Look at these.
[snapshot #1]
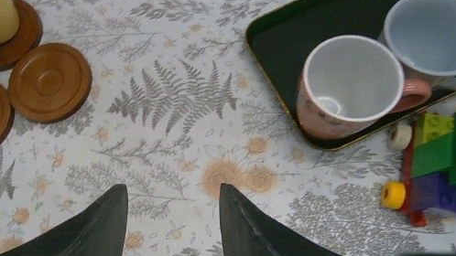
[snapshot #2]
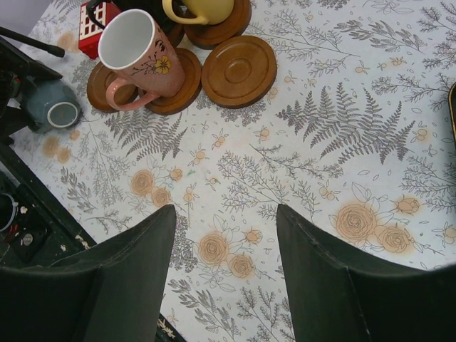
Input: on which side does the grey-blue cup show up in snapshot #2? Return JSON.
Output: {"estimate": "left"}
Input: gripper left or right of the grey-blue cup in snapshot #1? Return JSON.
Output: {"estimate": "left"}
